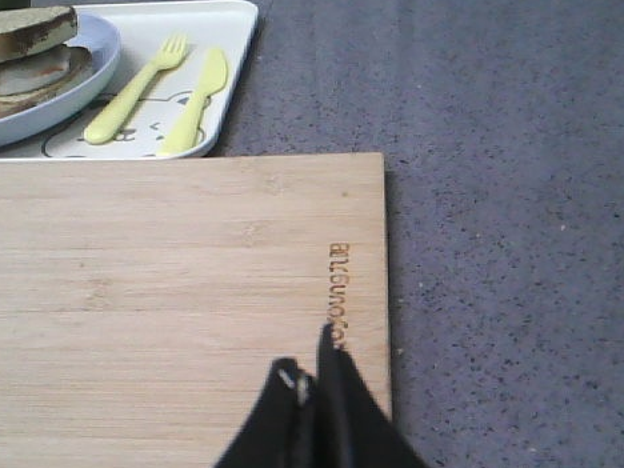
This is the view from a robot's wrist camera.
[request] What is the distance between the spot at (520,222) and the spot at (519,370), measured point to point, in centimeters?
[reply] 10.2 cm
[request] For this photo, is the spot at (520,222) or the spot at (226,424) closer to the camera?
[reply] the spot at (226,424)
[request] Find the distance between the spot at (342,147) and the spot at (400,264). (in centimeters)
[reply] 11.8 cm
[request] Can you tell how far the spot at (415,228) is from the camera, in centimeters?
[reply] 36.8 cm
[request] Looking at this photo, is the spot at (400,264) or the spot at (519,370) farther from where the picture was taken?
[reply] the spot at (400,264)
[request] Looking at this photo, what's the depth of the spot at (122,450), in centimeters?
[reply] 25.8 cm
